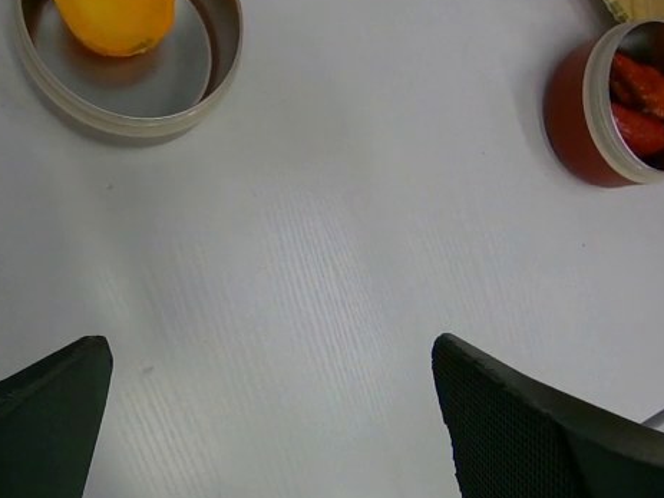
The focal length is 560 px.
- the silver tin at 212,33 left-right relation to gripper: Left
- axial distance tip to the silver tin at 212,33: 23.8 cm
